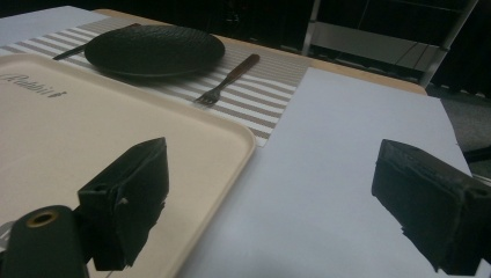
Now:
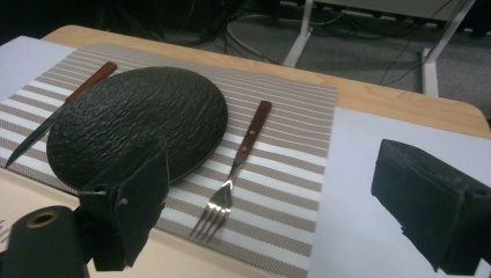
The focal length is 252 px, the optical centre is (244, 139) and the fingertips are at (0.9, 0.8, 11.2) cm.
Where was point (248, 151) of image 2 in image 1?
[235, 77]
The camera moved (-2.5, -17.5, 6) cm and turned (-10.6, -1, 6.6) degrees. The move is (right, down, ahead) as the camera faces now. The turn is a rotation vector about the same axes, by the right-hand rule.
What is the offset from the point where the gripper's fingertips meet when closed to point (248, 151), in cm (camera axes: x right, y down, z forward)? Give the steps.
Same point in image 1: (235, 77)
Lens distortion: small
With the camera's turn undone = (235, 77) rotated by (10.6, 1, -6.6) degrees = (229, 26)
Shift in y = 26 − 151 = -125 px
Pixels from centre = 26 − 139 = -113 px
Depth = (focal length × move down − pixels from centre × move ahead) / shift = (252 × (-17.5) − (-113) × 6) / (-125) = (-4410 − (-678)) / (-125) = -3732 / (-125) = 29.9 cm
Right of the camera = (x − centre x) × depth / focal length = (248 − 244) × 29.9 / 252 = 0.5 cm
Down from the camera = (y − centre y) × depth / focal length = (151 − 139) × 29.9 / 252 = 1.4 cm
Offset = (right, down, depth) − fingertips = (0.5, 1.4, 29.9) − (0.9, 0.8, 11.2) = (-0.4, 0.6, 18.7) cm
Between the fingers? no
